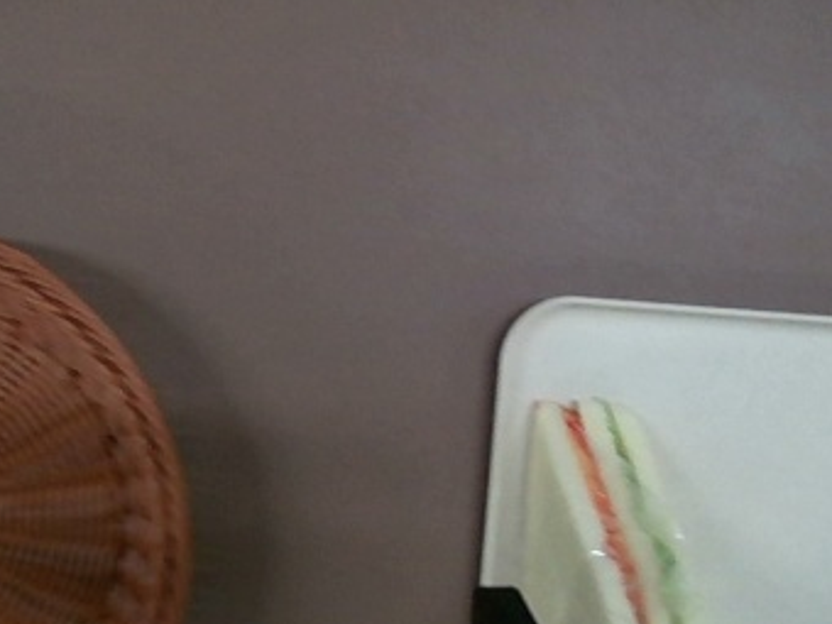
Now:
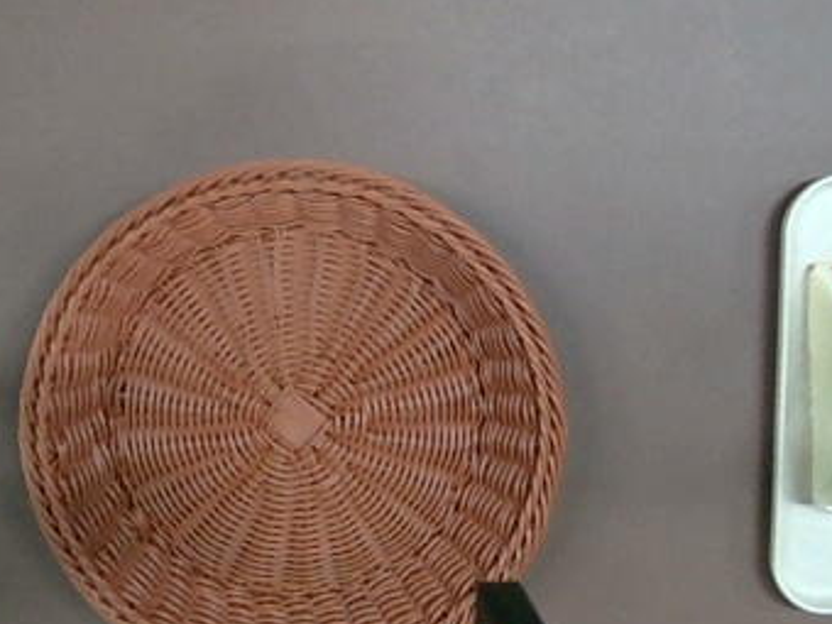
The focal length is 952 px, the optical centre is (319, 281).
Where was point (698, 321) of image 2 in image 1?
[399, 455]
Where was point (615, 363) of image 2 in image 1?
[296, 493]
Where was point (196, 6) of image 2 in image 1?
out of view
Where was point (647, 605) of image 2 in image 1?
out of view
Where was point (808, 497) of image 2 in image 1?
out of view
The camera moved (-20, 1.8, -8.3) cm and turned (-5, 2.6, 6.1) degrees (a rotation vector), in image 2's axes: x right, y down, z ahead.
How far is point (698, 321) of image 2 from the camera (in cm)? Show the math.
Same point in image 1: (399, 455)
Lens distortion: small
Without the rotation = (399, 455) rotated by (5, -2.6, -6.1) degrees = (368, 363)
Shift in x = 368 - 698 = -330 px
Pixels from centre = 368 - 319 = 49 px
Depth = (focal length * move right - pixels from centre * move ahead) / shift = (952 * (-20) - 49 * (-8.3)) / (-330) = (-19040 - (-406.7)) / (-330) = -18633.3 / (-330) = 56.5 cm
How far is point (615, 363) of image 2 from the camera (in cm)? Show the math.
Same point in image 1: (296, 493)
Lens distortion: small
Without the rotation = (296, 493) rotated by (5, -2.6, -6.1) degrees = (271, 411)
Shift in x = 271 - 615 = -344 px
Pixels from centre = 271 - 319 = -48 px
Depth = (focal length * move right - pixels from centre * move ahead) / shift = (952 * (-20) - (-48) * (-8.3)) / (-344) = (-19040 - 398.4) / (-344) = -19438.4 / (-344) = 56.5 cm
